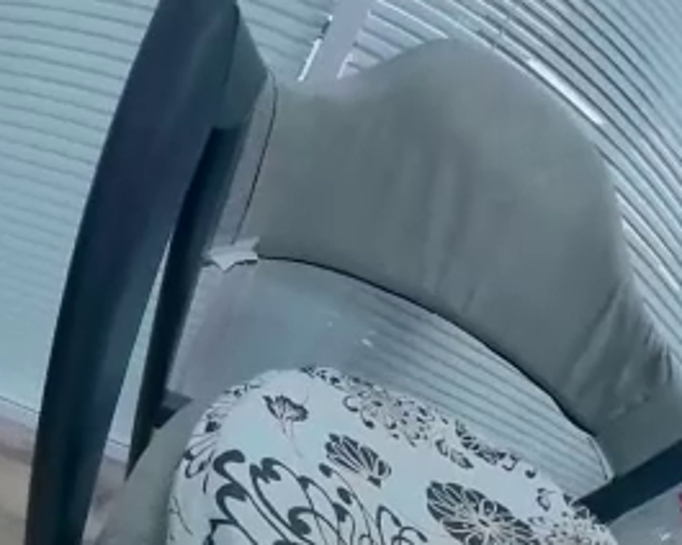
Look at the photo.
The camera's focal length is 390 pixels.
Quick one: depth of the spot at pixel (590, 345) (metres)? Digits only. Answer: 0.405
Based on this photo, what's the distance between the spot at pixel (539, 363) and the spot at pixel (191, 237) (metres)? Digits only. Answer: 0.381
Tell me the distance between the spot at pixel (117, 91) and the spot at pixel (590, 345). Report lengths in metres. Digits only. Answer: 0.607
